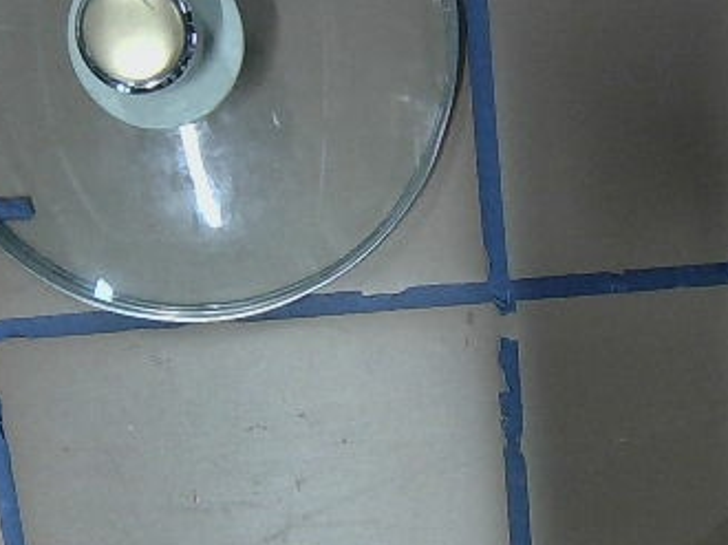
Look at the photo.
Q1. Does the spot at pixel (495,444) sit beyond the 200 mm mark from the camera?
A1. Yes

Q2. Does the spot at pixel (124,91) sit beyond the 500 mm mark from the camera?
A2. No

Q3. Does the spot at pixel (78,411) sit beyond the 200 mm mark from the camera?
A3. Yes

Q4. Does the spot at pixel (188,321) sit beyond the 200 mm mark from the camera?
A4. Yes

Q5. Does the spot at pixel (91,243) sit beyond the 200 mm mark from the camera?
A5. Yes

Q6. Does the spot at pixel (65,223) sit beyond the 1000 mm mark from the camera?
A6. No

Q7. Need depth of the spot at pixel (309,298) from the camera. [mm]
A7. The spot at pixel (309,298) sits about 466 mm away.

